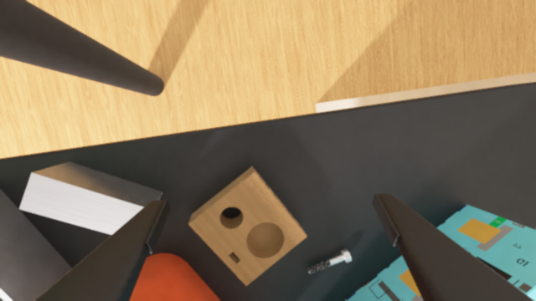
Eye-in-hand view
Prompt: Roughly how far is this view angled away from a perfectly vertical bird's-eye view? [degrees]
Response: 12

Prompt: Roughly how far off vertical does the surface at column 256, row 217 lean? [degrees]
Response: 90

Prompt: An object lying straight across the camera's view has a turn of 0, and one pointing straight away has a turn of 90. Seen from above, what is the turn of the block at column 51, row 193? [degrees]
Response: 22

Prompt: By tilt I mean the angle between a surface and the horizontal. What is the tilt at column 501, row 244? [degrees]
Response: 90

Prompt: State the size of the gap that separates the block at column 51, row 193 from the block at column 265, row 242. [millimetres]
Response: 29

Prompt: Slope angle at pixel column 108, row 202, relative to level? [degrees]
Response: 0

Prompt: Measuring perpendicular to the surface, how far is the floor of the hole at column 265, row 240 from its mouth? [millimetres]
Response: 13

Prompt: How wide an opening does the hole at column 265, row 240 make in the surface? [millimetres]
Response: 32

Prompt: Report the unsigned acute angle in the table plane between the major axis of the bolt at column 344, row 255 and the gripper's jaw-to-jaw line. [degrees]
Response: 16

